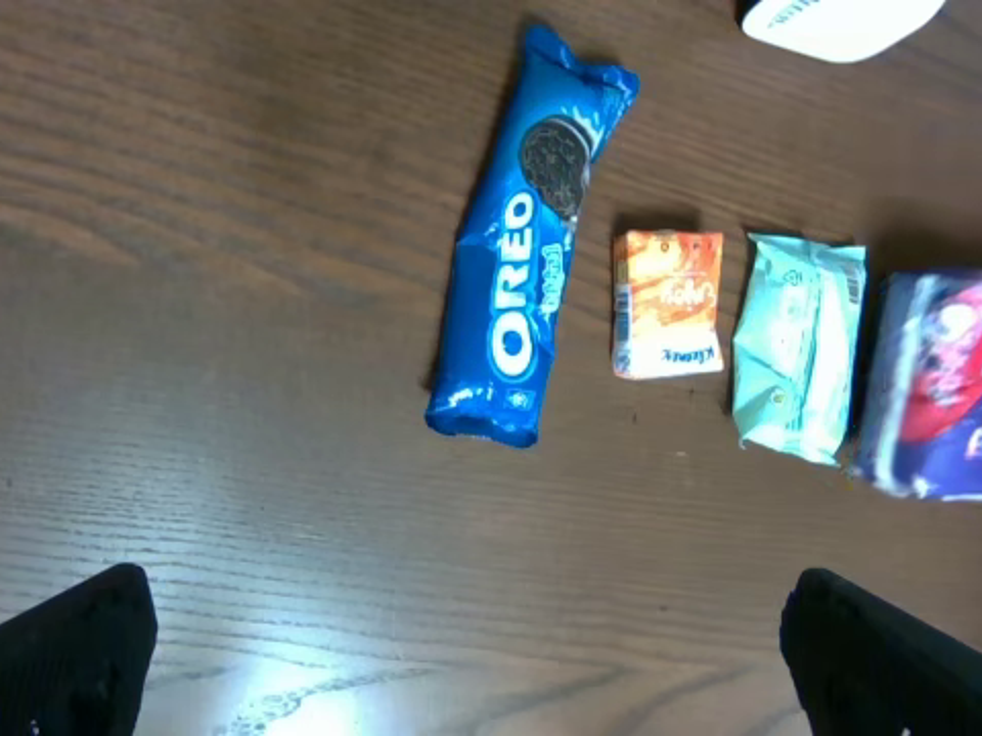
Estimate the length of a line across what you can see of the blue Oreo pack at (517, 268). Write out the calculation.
Real span ≈ 18.6 cm
Opposite edges: (469, 434), (578, 61)
Span in pixels = sqrt((578 - 469)^2 + (434 - 61)^2) = 389 px
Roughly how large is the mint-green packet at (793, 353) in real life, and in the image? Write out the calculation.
Real span ≈ 11.7 cm
Opposite edges: (781, 451), (807, 242)
Span in pixels = sqrt((807 - 781)^2 + (451 - 242)^2) = 211 px
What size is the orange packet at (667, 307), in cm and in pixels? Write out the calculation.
Real span ≈ 7.2 cm
Opposite edges: (667, 232), (667, 375)
Span in pixels = 375 - 232 = 143 px
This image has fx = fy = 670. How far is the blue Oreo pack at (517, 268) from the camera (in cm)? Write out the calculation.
Distance = focal length * real span / span in pixels = 670 * 18.6 / 389 = 32.0 cm
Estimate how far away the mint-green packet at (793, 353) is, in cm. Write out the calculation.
Distance = focal length * real span / span in pixels = 670 * 11.7 / 211 = 37.2 cm
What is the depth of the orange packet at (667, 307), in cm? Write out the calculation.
Distance = focal length * real span / span in pixels = 670 * 7.2 / 143 = 33.7 cm
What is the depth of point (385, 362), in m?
0.325
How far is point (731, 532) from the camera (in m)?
0.392
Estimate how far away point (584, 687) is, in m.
0.373
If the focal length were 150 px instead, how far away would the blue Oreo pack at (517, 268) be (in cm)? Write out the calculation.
Distance = focal length * real span / span in pixels = 150 * 18.6 / 389 = 7.2 cm
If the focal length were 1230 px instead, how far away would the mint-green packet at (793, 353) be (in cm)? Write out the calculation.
Distance = focal length * real span / span in pixels = 1230 * 11.7 / 211 = 68.2 cm
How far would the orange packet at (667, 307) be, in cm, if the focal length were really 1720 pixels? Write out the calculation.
Distance = focal length * real span / span in pixels = 1720 * 7.2 / 143 = 86.6 cm
